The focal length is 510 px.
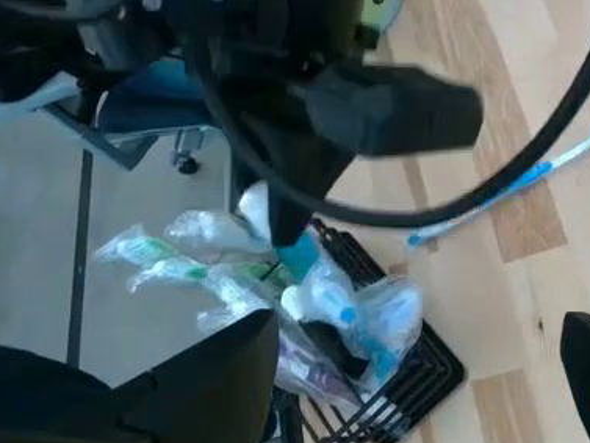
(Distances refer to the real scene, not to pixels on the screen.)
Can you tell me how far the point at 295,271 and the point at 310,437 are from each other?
0.642 ft

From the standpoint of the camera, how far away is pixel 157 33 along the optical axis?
0.545ft

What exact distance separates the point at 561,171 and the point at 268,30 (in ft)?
0.832

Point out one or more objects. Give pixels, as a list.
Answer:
- loose blue toothbrush (537,171)

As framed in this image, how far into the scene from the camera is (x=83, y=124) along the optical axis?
1302 millimetres

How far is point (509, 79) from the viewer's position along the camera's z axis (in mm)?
390

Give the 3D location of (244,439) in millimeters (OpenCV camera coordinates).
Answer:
(-8, 37, 87)

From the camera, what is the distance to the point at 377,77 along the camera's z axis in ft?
0.491

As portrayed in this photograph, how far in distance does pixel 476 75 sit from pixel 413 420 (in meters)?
0.277

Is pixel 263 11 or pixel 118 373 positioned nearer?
pixel 263 11

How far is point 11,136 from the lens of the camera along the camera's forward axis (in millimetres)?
2785

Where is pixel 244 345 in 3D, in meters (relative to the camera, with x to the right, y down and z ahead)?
(-0.008, 0.021, 0.087)

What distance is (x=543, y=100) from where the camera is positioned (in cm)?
36.7

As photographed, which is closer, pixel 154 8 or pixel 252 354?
pixel 252 354

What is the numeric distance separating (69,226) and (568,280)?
2.192 meters

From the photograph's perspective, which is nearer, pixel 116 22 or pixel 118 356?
pixel 116 22

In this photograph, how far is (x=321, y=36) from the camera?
196mm

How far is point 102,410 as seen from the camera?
0.221 ft
